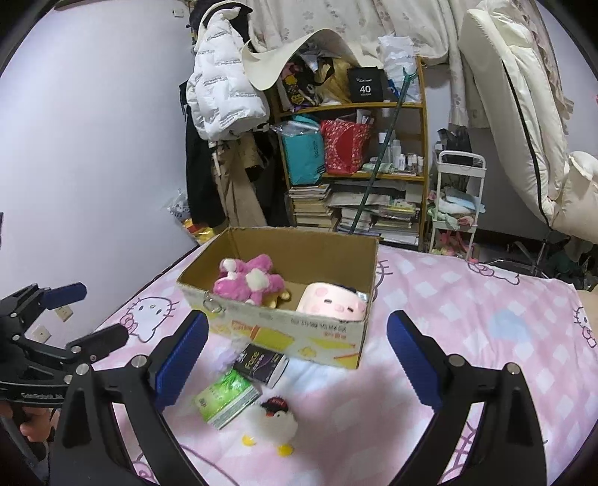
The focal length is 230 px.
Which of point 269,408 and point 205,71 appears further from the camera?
point 205,71

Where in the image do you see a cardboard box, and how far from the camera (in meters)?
(299, 329), 0.235 meters

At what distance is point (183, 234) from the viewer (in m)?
1.287

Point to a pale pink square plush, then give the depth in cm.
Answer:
(333, 305), 23.5 cm

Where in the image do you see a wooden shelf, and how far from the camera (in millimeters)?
(398, 177), 909 millimeters

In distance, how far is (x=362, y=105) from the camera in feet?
2.652

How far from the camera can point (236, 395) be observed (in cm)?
21.6

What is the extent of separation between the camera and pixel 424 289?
353 mm

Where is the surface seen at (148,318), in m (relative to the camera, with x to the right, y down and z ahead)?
(-0.300, 0.141, 0.381)

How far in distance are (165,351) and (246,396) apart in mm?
200

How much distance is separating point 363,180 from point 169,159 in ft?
3.464

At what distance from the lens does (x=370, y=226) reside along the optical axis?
112.1 cm

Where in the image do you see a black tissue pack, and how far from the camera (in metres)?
(262, 363), 0.264 metres

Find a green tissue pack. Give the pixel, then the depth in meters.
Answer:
(226, 398), 0.213 meters

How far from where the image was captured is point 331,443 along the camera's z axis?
0.183m

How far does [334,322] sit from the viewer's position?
0.684ft

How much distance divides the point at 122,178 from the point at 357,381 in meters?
1.277

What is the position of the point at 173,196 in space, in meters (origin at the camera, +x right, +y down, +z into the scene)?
(-0.713, -0.298, 1.170)

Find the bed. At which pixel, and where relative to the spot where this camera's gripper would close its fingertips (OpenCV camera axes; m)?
[467, 310], offset (0.272, 0.064, 0.157)

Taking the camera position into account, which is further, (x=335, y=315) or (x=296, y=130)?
(x=296, y=130)

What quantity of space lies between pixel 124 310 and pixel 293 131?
0.930m

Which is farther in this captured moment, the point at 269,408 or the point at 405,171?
the point at 405,171

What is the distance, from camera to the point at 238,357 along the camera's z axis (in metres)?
0.279
